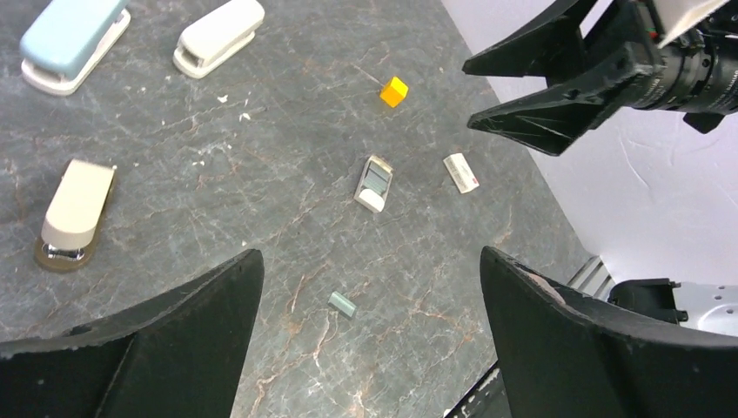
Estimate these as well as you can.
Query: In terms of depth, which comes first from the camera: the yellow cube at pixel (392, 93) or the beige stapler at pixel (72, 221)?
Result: the beige stapler
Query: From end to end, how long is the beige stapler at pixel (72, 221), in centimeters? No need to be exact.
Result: 7 centimeters
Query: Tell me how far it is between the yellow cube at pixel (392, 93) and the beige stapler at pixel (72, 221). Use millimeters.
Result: 388 millimeters
